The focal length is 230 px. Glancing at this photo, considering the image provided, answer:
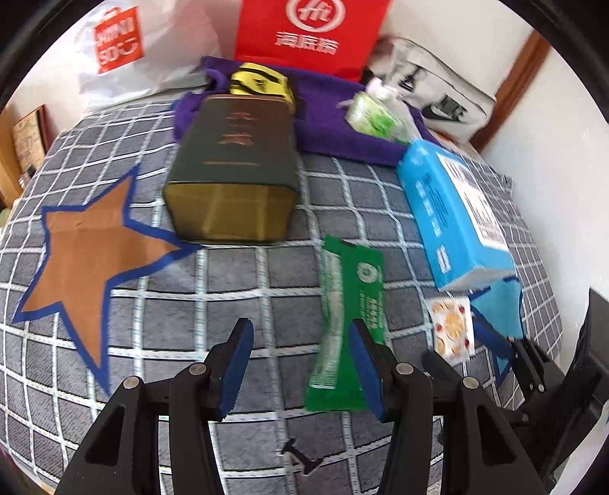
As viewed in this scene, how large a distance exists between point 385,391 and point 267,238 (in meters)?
0.127

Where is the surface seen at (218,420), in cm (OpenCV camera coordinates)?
(-2.7, 5.2, 6.2)

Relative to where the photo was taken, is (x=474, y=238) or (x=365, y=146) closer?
(x=474, y=238)

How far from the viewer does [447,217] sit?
0.174 metres

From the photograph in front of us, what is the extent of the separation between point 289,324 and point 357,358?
5.8 centimetres

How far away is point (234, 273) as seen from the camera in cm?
15.4

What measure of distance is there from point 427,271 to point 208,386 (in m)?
0.202

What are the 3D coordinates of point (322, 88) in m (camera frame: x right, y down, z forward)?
(0.038, -0.296, 0.311)

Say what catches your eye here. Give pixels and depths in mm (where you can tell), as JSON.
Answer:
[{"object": "orange star", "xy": [87, 258]}, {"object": "green-white pack", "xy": [372, 116], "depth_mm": 238}, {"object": "checked bedspread", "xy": [213, 304], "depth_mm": 141}, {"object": "long green packet", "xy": [350, 300], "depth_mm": 160}, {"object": "purple towel", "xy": [335, 126]}, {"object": "dark green tin", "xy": [232, 171], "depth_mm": 115}]

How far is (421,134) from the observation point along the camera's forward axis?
29.6 cm

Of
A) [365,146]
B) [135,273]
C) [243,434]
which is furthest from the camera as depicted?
[365,146]

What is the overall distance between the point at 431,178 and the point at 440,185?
1.5 cm

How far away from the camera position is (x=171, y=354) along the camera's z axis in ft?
0.390

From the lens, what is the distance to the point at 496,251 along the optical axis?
6.14 inches

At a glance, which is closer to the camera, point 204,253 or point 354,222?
point 204,253

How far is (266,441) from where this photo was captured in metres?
0.110

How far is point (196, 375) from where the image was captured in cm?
6.9

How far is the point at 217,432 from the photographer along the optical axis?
10.5cm
